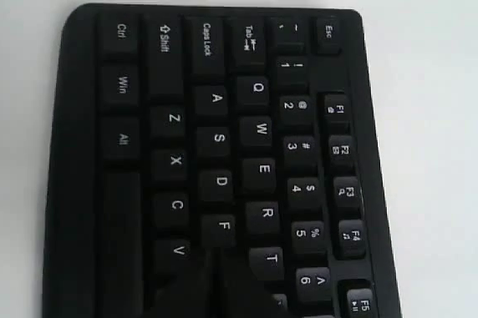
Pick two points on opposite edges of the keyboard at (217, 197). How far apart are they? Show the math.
Physical size: about 14.5 cm
Edges: (48, 192), (384, 202)
Apparent size = sqrt((384 - 48)^2 + (202 - 192)^2) = 336 px
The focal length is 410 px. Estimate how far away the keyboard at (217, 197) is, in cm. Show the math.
Distance from the camera = focal length * physical size / apparent size = 410 * 14.5 / 336 = 17.7 cm
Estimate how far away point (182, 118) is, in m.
0.18
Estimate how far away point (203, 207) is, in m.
0.17
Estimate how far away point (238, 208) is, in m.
0.17
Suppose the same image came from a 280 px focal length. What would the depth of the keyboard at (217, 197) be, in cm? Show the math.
Distance from the camera = focal length * physical size / apparent size = 280 * 14.5 / 336 = 12.1 cm
